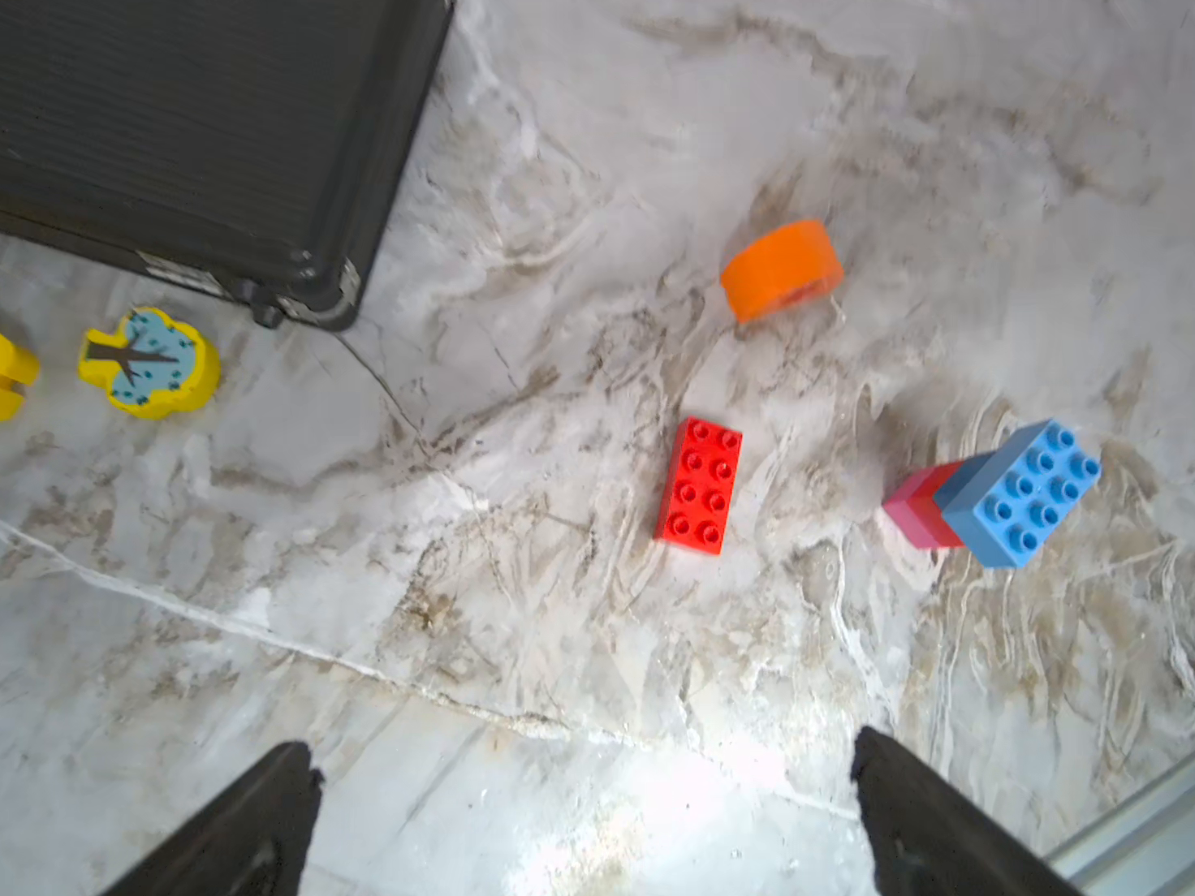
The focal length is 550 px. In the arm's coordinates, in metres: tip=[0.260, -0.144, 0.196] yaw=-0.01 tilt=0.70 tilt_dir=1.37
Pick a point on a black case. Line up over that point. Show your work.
Black case: pixel (164, 110)
Spot straight below the gripper: (528, 645)
Error right in the image ≈ -0.164 m
Error up in the image ≈ 0.216 m
Image right, in the arm's axes = (cos(yaw), sin(yaw)) = (cos(-0.01), sin(-0.01)) = (1.000, -0.010)
Image up, in the arm's axes = (-sin(yaw), cos(yaw)) = (0.010, 1.000)
Move = error right × image right + error up × image up = -0.164 × (1.000, -0.010) + 0.216 × (0.010, 1.000) = (-0.162, 0.218) m
New position = tip + move = (0.260, -0.144) + (-0.162, 0.218) = (0.098, 0.074) m
Length of the move = √((-0.162)² + 0.218²) = 0.272 m
Lined up to begin with (within 0.02 m)? 0.272 ≥ 0.02, so no
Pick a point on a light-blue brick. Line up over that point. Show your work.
Light-blue brick: pixel (1019, 496)
Spot straight below the gripper: (528, 645)
Error right in the image ≈ 0.210 m
Error up in the image ≈ 0.064 m
Image right, in the arm's axes = (cos(yaw), sin(yaw)) = (cos(-0.01), sin(-0.01)) = (1.000, -0.010)
Image up, in the arm's axes = (-sin(yaw), cos(yaw)) = (0.010, 1.000)
Move = error right × image right + error up × image up = 0.210 × (1.000, -0.010) + 0.064 × (0.010, 1.000) = (0.211, 0.062) m
New position = tip + move = (0.260, -0.144) + (0.211, 0.062) = (0.471, -0.082) m
Length of the move = √(0.211² + 0.062²) = 0.220 m
Lined up to begin with (within 0.02 m)? 0.220 ≥ 0.02, so no
